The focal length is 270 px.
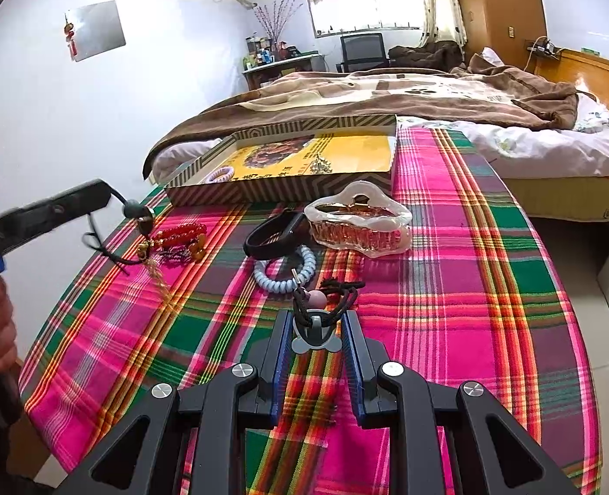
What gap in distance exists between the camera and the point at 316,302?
136mm

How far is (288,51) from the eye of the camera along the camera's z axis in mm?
2232

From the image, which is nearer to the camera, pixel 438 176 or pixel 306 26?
pixel 438 176

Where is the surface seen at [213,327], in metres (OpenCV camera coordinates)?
(-0.070, 0.061, 0.191)

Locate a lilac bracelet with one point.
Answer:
(222,173)

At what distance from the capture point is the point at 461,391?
62mm

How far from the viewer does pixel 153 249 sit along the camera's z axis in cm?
29.5

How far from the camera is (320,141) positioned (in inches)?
17.18

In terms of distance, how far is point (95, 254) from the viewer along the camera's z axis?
342 mm

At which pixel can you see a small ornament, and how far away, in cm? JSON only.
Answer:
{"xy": [319, 164], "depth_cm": 35.0}

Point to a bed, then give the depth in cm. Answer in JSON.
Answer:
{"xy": [403, 94], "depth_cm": 83.4}

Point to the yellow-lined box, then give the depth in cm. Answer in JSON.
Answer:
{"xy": [346, 153], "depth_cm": 37.1}

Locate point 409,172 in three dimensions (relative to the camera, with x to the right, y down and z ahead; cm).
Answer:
(12.9, -9.4, 30.5)

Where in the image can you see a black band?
(272, 233)

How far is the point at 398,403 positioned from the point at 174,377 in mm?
164

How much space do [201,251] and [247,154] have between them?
0.893 feet

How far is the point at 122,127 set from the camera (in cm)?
119.5

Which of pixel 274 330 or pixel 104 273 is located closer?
pixel 274 330

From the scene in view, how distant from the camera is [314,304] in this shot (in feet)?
0.45

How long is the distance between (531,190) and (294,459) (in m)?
0.78

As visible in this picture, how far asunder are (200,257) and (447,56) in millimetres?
2608

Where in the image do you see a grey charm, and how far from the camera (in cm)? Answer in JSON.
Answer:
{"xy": [316, 333], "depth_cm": 12.1}

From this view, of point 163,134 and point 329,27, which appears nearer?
point 163,134
